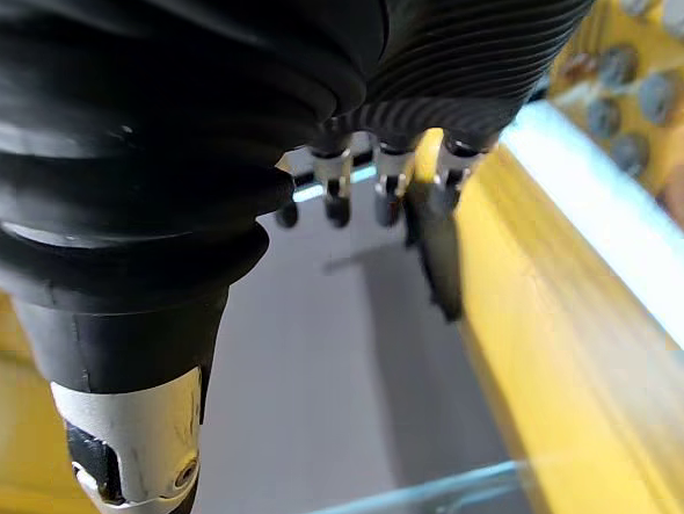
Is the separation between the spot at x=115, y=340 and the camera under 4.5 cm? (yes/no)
no
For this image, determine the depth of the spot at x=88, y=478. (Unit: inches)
Roughly 3.0 in from the viewpoint.
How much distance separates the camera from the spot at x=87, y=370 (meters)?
Around 0.062 m.
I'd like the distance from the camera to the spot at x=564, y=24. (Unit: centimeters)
Its depth is about 7.0 cm.
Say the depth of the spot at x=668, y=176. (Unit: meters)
Maybe 0.668 m.
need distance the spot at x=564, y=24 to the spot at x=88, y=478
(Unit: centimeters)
approx 13.7 cm
